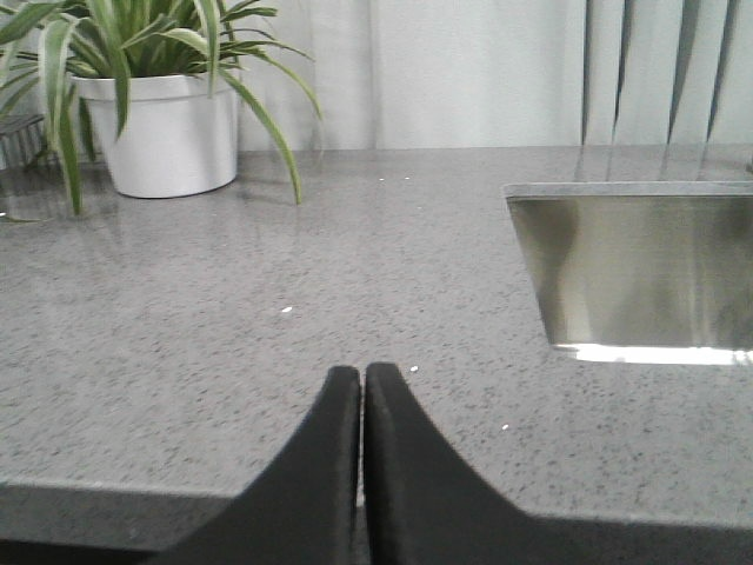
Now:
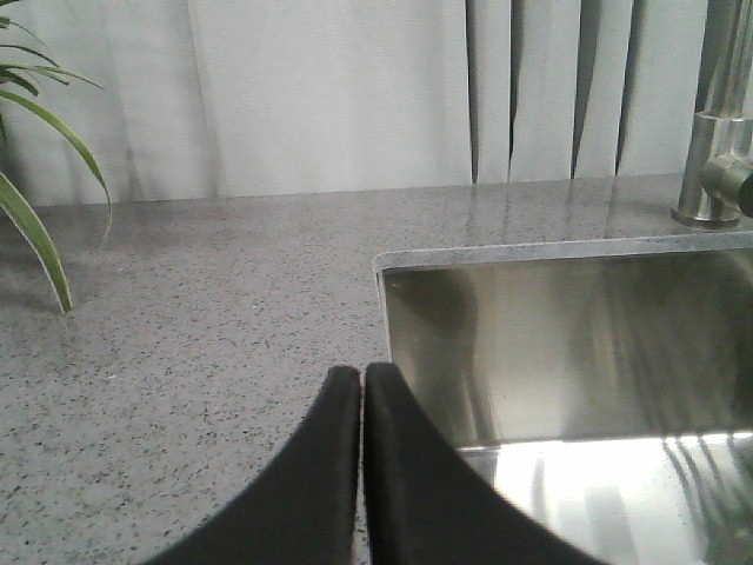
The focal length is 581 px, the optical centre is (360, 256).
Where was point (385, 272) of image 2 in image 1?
[508, 199]
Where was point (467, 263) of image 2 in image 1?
[573, 195]
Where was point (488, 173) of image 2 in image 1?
[595, 137]
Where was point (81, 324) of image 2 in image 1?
[308, 211]
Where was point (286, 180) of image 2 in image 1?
[429, 138]
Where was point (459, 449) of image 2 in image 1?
[555, 345]
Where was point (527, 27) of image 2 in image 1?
[636, 18]
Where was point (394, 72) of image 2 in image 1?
[523, 53]
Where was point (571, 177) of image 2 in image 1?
[667, 142]
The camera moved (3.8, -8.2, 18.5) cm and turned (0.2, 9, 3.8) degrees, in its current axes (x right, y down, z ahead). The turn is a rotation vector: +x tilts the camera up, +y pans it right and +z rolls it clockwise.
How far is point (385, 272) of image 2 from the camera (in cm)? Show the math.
Same point in image 1: (508, 199)
Lens distortion: small
With the camera's turn undone = (508, 199) rotated by (-0.2, -9, -3.8) degrees = (410, 196)
Shift in y = 196 - 272 = -76 px
Pixels from centre = 196 - 256 = -60 px
Depth = (focal length * move down - pixels from centre * move ahead) / shift = (581 * (-8.2) - (-60) * 18.5) / (-76) = (-4764.2 - (-1110)) / (-76) = -3654.2 / (-76) = 48.1 cm
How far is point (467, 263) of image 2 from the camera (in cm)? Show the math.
Same point in image 1: (573, 195)
Lens distortion: small
With the camera's turn undone = (573, 195) rotated by (-0.2, -9, -3.8) degrees = (470, 189)
Shift in y = 189 - 263 = -74 px
Pixels from centre = 189 - 256 = -67 px
Depth = (focal length * move down - pixels from centre * move ahead) / shift = (581 * (-8.2) - (-67) * 18.5) / (-74) = (-4764.2 - (-1239.5)) / (-74) = -3524.7 / (-74) = 47.6 cm
